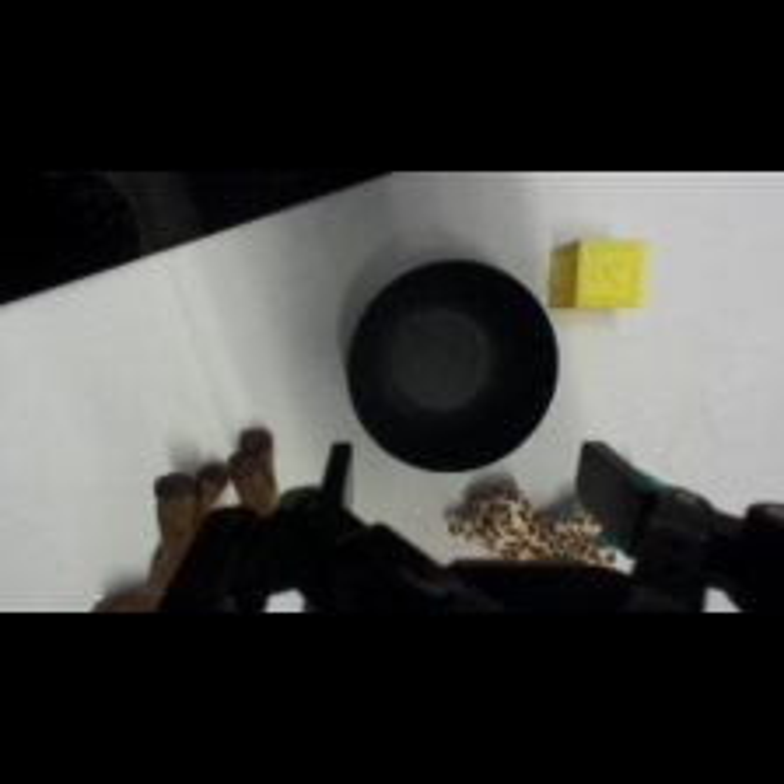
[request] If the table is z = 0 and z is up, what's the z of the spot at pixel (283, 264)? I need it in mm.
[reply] Its height is 0 mm.
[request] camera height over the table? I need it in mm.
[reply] The camera is at 407 mm.
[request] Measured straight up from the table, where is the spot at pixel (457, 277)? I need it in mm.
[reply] Its height is 41 mm.
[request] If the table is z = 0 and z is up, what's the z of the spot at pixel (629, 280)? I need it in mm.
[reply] It's 48 mm up.
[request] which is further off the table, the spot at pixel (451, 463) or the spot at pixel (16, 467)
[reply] The spot at pixel (451, 463) is higher.
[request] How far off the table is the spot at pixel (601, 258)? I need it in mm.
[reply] It's 50 mm up.
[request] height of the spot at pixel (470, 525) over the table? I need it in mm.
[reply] It's 30 mm up.
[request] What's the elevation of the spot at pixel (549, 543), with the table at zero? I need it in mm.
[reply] It's 49 mm up.
